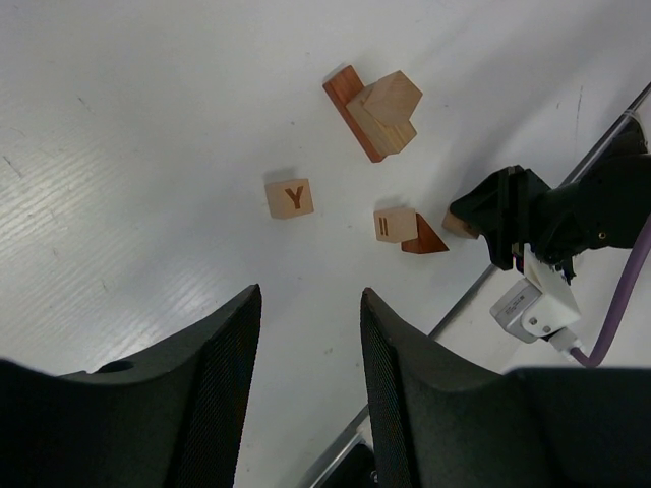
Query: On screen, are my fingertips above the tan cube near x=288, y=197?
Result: no
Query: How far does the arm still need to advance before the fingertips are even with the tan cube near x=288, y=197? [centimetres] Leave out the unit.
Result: 16.1
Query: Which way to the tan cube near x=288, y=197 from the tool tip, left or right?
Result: left
